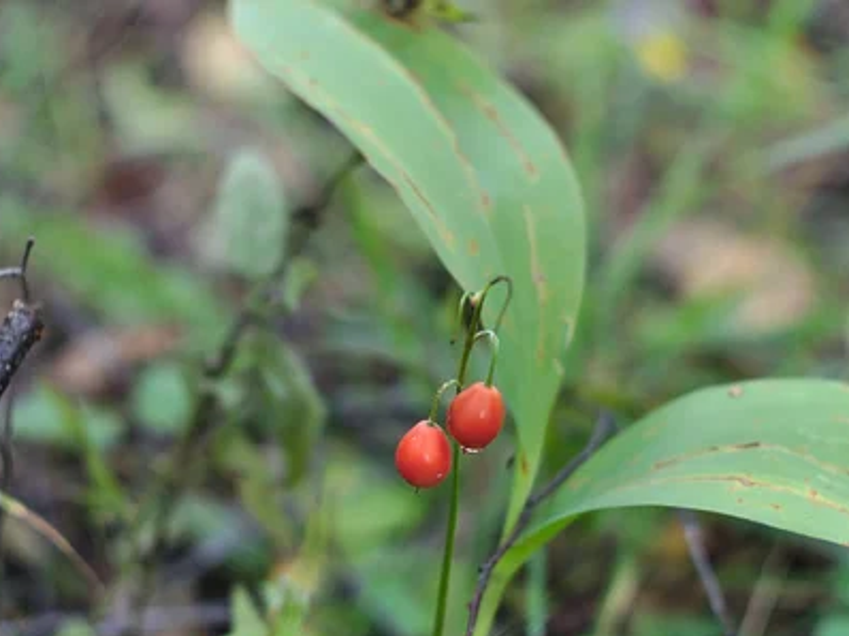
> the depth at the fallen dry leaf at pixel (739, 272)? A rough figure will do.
roughly 47 cm
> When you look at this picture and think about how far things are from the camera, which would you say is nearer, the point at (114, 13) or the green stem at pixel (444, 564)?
the green stem at pixel (444, 564)
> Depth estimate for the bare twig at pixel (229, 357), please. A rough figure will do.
roughly 32 cm
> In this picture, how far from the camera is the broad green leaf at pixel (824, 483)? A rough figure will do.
roughly 26 cm
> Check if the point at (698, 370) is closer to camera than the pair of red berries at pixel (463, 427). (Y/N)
N
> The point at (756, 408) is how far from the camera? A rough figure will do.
roughly 27 cm
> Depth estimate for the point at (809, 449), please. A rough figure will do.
roughly 26 cm
